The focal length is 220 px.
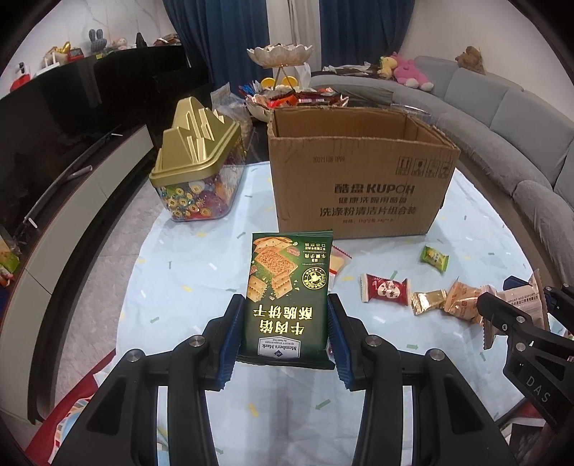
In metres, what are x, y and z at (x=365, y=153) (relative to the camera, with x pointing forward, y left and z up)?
(0.201, -0.082, 0.092)

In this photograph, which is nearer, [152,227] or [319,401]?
[319,401]

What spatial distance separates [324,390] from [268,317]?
13.5cm

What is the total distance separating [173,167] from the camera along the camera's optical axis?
288 mm

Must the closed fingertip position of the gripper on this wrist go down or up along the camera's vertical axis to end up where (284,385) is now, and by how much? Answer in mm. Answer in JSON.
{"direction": "down", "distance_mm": 105}

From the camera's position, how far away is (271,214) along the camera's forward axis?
0.351 m

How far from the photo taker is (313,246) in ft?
0.430

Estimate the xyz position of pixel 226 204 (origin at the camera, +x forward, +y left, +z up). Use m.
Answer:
(0.355, 0.096, 0.065)

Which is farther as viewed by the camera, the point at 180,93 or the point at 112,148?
the point at 180,93

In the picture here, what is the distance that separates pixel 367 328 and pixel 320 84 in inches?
75.91

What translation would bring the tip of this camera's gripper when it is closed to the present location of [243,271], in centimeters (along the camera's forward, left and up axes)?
(15.1, 5.3, -0.1)

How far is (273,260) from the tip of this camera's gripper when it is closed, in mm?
26

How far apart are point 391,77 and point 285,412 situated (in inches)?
110.66

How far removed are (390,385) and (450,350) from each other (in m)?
0.219

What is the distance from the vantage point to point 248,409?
0.553 ft

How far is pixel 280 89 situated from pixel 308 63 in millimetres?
1843

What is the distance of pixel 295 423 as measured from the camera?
157mm

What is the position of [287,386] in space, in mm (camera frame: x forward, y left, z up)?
(184, -3, -141)

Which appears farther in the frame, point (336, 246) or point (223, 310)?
point (336, 246)

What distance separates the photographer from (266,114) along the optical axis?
46.3 cm

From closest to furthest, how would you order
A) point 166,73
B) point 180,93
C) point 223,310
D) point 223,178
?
1. point 223,310
2. point 223,178
3. point 166,73
4. point 180,93

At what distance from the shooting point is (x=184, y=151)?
277mm

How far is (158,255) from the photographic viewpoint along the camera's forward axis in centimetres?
30.9

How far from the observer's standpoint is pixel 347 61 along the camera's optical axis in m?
1.848

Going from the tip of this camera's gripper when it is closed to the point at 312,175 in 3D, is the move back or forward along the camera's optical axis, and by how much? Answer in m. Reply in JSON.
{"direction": "forward", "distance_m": 0.093}

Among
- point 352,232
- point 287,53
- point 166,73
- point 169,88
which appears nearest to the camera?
point 352,232

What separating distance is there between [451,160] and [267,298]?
0.258m
